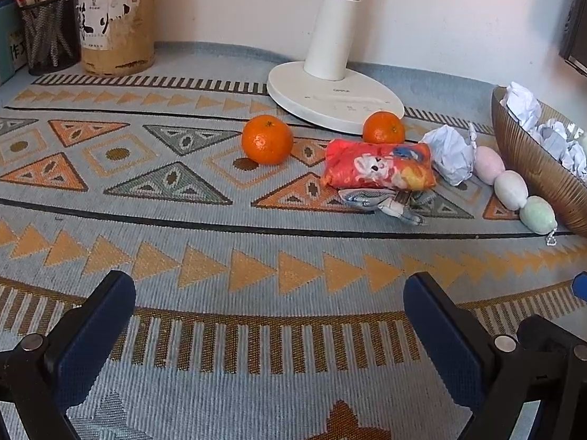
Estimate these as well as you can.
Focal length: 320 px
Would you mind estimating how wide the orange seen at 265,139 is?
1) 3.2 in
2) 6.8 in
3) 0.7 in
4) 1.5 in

4)

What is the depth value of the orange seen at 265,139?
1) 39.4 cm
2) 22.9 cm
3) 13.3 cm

2)

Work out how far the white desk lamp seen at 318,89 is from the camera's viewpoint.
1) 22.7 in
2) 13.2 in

2)

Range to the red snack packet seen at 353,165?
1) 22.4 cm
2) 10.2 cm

1)

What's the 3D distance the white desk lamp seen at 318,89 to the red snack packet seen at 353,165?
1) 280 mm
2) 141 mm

2)

